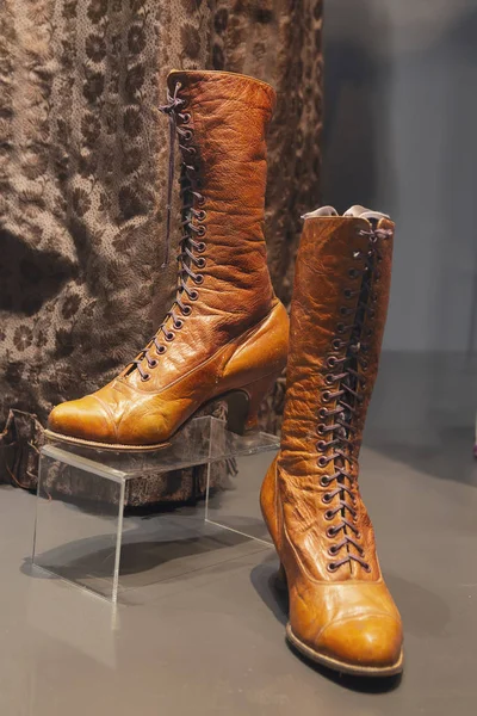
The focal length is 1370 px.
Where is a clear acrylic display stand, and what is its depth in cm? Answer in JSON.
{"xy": [156, 538], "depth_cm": 112.6}
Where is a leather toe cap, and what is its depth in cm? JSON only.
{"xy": [363, 641], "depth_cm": 85.7}
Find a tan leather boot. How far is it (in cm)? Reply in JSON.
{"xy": [333, 446], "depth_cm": 94.5}
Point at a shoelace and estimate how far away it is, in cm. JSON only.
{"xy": [348, 408], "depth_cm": 94.4}
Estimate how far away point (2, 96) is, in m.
1.226
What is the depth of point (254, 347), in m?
1.071
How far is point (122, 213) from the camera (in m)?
1.186
